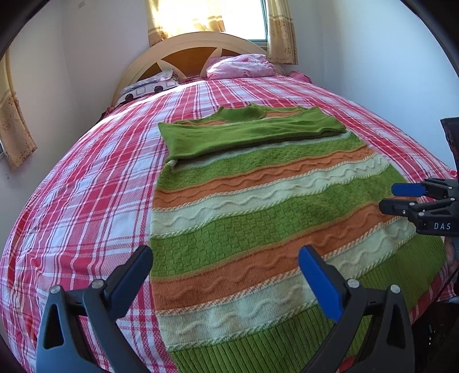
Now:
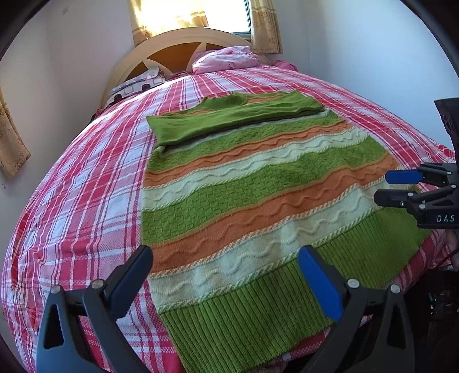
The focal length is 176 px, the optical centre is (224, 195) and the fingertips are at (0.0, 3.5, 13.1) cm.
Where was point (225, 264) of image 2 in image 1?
[242, 308]
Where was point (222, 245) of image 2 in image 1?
[241, 287]
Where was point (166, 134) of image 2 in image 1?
[180, 147]
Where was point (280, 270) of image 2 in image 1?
[300, 317]
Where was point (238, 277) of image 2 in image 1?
[256, 322]
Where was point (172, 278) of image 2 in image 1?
[184, 317]
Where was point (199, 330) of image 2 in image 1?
[212, 372]
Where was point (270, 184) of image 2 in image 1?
[295, 220]
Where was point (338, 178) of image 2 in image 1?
[363, 216]
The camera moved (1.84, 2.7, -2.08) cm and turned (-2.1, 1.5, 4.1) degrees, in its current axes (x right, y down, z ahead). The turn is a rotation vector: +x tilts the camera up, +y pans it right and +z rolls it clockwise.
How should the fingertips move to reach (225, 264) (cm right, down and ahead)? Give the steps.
Match in image 1: (242, 308)
Lens distortion: too large to triangulate
Estimated depth ≈ 15.0 cm
Right of the camera ≈ 0.1 cm
Down from the camera ≈ 6.2 cm
Offset = (right, down, depth) - fingertips = (0.1, 6.2, 15.0) - (0.0, 3.5, 13.1) = (0.1, 2.7, 1.9) cm
Would the fingertips close on that exact spot? no
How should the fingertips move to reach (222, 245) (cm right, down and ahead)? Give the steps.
Match in image 1: (241, 287)
Lens distortion: too large to triangulate
Estimated depth ≈ 16.2 cm
Right of the camera = (x - centre x) · depth / focal length = (222 - 224) · 16.2 / 176 = -0.2 cm
Down from the camera = (y - centre y) · depth / focal length = (245 - 195) · 16.2 / 176 = 4.6 cm
Offset = (right, down, depth) - fingertips = (-0.2, 4.6, 16.2) - (0.0, 3.5, 13.1) = (-0.2, 1.1, 3.1) cm
Would the fingertips close on that exact spot? no
